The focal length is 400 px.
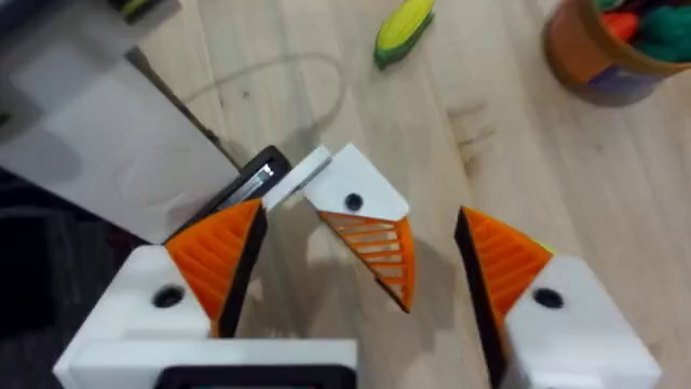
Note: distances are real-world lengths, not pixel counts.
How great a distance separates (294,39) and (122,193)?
0.313 meters

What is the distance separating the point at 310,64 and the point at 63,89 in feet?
1.040

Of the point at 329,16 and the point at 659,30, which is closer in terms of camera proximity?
the point at 659,30

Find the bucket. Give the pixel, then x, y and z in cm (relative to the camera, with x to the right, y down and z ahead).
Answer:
[605,44], at (22.2, -12.5, 34.3)

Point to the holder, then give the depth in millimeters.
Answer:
(356,188), 223 millimeters

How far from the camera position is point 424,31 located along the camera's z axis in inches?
17.14

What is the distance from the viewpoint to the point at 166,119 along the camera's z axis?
16.2cm

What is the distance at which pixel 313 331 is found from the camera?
385 millimetres

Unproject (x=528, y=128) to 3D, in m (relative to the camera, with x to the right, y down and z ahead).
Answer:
(0.190, -0.065, 0.422)

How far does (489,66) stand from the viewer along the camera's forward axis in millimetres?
431

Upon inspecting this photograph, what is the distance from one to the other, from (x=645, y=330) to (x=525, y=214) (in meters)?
0.161

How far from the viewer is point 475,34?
1.430ft

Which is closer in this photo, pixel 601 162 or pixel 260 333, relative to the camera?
pixel 260 333

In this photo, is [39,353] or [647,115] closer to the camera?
[647,115]

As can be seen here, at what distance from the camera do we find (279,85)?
423 millimetres

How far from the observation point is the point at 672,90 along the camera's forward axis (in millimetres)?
432

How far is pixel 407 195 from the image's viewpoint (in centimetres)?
40.8

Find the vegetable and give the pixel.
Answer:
[405,27]

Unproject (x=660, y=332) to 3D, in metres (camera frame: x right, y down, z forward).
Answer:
(0.309, 0.143, 0.393)

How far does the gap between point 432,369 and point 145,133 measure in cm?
33.9
